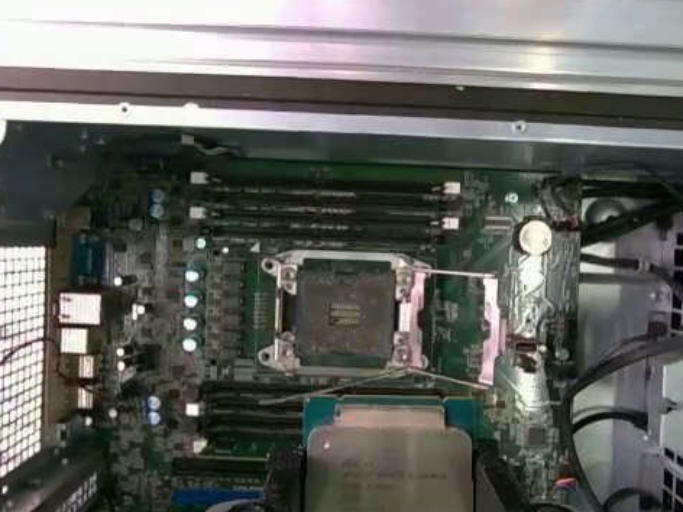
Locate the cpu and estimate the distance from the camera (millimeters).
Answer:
[385,485], 148 millimeters

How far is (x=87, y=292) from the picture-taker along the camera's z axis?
327mm

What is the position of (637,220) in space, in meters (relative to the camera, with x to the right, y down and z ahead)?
(0.187, -0.023, 0.358)

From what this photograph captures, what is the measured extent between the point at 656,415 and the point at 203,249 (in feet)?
0.853

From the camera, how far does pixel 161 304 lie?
1.151 ft

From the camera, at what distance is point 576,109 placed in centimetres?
19.8

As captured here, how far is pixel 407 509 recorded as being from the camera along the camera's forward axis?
14.8 cm

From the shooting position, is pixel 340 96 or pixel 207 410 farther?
pixel 207 410

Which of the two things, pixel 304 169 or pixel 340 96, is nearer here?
pixel 340 96

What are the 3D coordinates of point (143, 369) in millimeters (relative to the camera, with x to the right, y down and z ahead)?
(-119, 68, 349)

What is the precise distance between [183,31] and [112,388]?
22.8 cm

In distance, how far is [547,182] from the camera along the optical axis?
0.348 m

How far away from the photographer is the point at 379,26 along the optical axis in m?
0.368

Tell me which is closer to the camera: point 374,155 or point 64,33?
point 374,155

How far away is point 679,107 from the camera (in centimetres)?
19.8

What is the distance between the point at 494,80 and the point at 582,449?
245 mm

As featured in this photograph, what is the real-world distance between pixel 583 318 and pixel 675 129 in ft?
0.623

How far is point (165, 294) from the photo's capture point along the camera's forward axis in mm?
351
